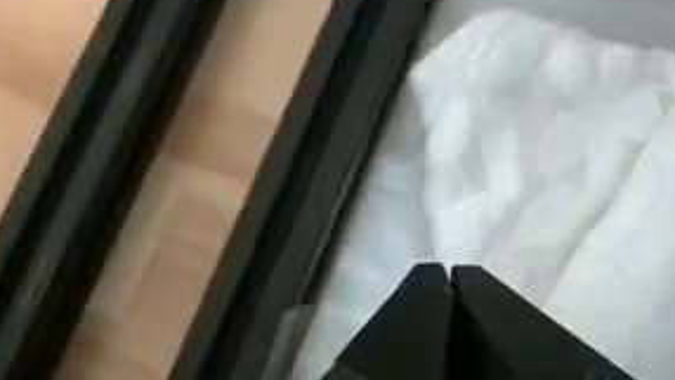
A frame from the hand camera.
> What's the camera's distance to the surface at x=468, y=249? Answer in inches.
6.4 inches
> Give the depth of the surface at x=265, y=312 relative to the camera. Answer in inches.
6.9 inches
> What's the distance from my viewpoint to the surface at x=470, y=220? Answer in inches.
6.5 inches
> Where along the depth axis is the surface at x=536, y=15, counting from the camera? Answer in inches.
7.2 inches
